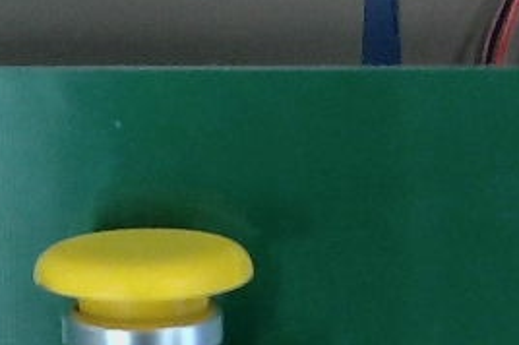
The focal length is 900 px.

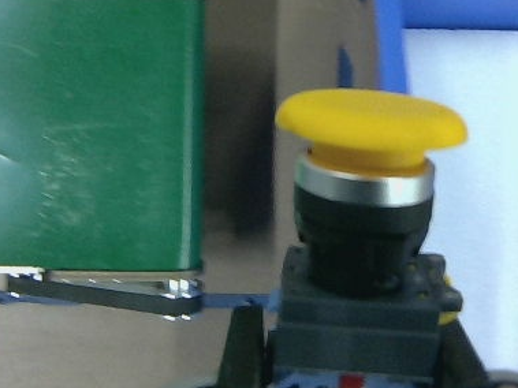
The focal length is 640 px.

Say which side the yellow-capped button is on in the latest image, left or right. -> Right
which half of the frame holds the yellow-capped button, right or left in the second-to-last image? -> Left
